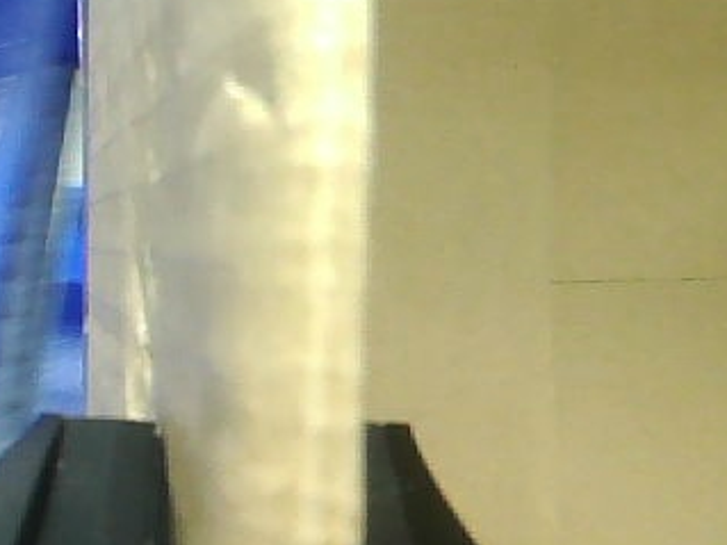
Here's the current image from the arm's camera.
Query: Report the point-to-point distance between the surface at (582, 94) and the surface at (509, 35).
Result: about 0.031 metres
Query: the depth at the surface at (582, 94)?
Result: about 0.350 metres
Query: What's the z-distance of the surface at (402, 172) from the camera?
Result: about 0.324 metres
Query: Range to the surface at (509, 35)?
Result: about 0.336 metres
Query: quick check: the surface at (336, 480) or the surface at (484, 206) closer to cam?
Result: the surface at (336, 480)
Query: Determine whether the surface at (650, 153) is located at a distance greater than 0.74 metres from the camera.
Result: no
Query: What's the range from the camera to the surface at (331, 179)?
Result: about 0.072 metres
